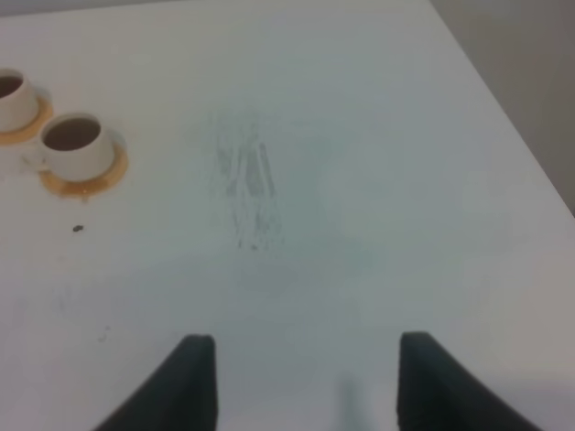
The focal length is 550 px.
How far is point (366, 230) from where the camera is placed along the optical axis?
45.4cm

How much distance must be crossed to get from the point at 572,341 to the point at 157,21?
21.43 inches

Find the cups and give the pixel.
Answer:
[7, 97]

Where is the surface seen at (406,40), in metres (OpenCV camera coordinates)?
(0.135, -0.198, 0.630)

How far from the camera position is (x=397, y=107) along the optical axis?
0.56 metres

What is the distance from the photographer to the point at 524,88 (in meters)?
0.77

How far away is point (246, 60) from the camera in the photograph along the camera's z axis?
1.990 feet

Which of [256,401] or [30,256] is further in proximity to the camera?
[30,256]

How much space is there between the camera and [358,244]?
0.44 metres

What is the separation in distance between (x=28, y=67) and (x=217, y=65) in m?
0.20

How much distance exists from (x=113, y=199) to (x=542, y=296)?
352 mm

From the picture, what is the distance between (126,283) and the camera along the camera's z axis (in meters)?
0.42

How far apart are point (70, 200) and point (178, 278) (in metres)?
0.13

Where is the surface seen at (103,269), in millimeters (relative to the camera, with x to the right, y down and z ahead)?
(-142, 42, 427)

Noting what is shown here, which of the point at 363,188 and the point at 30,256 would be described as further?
the point at 363,188

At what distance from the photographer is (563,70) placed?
73.4 centimetres

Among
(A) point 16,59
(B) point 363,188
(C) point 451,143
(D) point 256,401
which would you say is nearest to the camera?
(D) point 256,401

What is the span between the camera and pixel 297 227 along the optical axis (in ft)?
1.49
